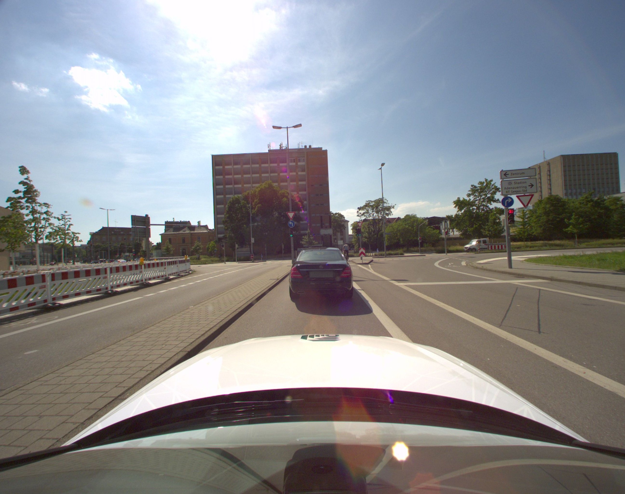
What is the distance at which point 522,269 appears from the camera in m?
11.7

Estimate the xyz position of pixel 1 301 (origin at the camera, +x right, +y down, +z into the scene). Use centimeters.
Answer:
(-1339, 233, 993)

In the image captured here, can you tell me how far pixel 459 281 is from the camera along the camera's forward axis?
9.42 meters

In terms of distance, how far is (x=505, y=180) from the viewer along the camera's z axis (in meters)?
12.3

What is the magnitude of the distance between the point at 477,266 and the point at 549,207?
2275 inches

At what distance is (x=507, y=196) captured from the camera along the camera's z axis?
40.9ft

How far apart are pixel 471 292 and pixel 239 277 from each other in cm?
1083

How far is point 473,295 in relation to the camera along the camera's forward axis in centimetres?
690

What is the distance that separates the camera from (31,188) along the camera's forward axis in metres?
11.0

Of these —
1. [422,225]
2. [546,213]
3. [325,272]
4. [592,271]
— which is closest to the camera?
[325,272]

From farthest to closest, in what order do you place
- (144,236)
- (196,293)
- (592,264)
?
(144,236) > (592,264) > (196,293)

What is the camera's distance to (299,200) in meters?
67.7

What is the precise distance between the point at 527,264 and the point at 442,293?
1012 centimetres

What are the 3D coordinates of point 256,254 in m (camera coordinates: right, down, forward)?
(-18.71, 2.64, 72.43)

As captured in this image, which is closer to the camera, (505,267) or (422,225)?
(505,267)

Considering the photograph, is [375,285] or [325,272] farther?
[375,285]

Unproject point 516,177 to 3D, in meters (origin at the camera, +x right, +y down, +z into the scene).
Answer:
(10.49, -3.54, 12.27)

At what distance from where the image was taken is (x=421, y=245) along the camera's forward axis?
5856 cm

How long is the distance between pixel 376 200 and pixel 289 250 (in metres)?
31.6

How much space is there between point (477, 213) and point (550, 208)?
61.6 ft

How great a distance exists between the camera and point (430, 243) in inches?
2390

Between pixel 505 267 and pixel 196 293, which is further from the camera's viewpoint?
pixel 505 267

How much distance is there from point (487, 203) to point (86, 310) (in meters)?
63.5
